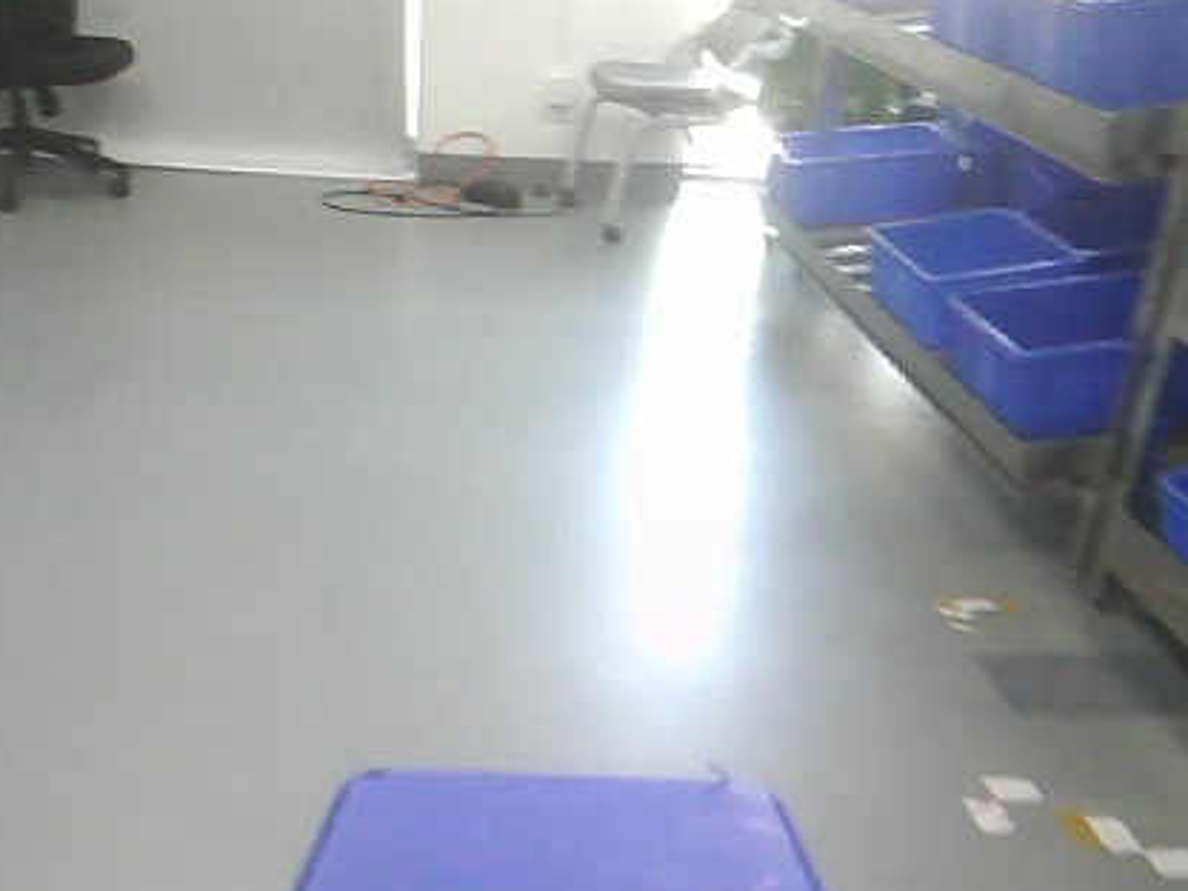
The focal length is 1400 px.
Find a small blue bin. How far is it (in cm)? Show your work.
Pixel: (972, 244)
Endpoints: (874, 292), (1077, 260)
Size in pixels = √((1077 - 874)² + (292 - 260)²) = 206 px
Real size ≈ 41.5 cm
Depth = focal length · real size / size in pixels = 1400 · 41.5 / 206 = 282.0 cm
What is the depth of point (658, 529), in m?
2.49
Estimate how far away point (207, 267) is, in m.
3.64
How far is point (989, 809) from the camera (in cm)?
182.3
